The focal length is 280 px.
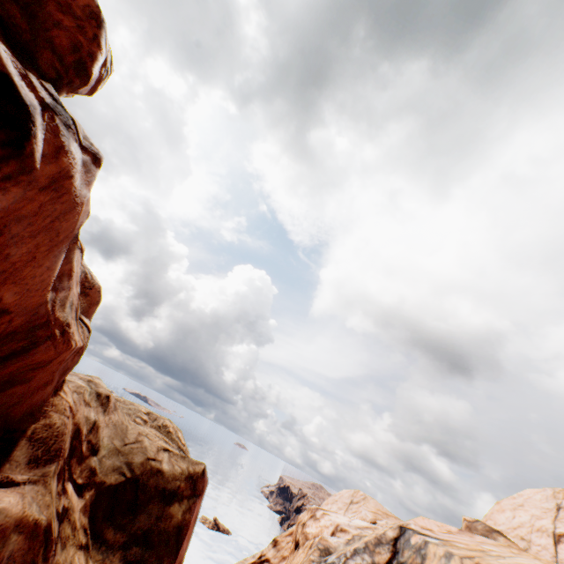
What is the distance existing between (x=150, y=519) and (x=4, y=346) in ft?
22.9

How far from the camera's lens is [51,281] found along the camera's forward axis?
570cm

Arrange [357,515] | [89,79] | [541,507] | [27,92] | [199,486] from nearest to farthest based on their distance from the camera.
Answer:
[27,92], [89,79], [199,486], [541,507], [357,515]

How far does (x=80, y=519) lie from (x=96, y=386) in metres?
5.48

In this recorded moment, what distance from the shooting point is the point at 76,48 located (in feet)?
16.4

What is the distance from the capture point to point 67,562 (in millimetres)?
6176

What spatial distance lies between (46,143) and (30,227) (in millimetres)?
1278

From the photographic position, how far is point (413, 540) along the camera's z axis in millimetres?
19141

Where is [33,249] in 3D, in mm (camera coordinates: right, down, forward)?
(-4121, -532, 4668)

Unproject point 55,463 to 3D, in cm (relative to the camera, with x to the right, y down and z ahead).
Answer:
(-494, 396, 617)

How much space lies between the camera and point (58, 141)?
430 centimetres

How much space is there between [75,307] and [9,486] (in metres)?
4.30

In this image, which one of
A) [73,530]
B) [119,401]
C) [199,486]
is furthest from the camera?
[119,401]

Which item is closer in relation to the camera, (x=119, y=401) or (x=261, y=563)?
(x=119, y=401)

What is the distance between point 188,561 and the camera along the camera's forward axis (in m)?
60.8

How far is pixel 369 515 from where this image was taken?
4962 cm

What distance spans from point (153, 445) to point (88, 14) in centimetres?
1276

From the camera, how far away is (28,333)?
557 centimetres

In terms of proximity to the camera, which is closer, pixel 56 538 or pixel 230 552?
pixel 56 538

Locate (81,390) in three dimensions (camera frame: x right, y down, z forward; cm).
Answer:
(-685, 372, 963)

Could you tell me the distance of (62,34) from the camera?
4.67 metres

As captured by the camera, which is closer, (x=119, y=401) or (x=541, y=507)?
(x=119, y=401)

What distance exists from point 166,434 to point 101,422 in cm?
471
